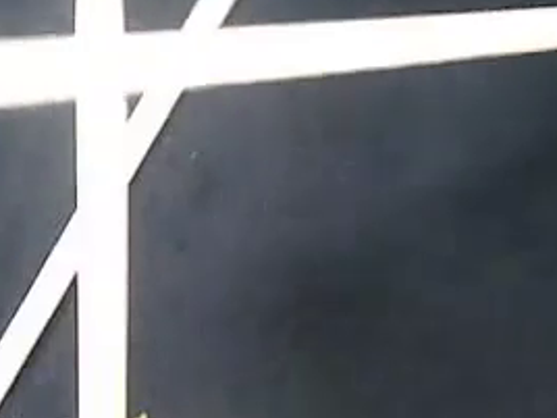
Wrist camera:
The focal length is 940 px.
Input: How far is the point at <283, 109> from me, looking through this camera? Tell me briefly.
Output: 19.1 cm.
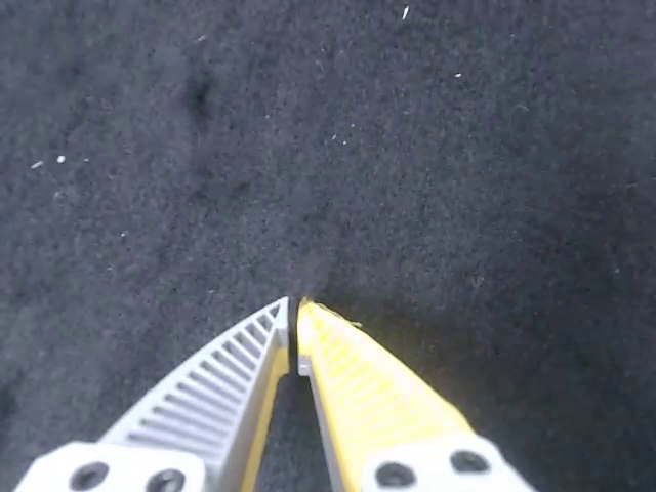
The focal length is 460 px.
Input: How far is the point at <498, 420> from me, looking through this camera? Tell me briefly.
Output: 13.5 cm.
